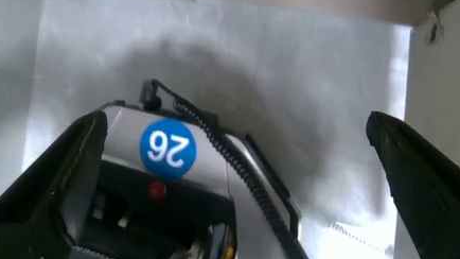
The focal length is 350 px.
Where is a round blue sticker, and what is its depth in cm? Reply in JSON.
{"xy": [166, 140], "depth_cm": 55.9}
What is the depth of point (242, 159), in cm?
52.6
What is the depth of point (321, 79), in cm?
72.8
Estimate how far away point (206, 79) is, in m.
0.789
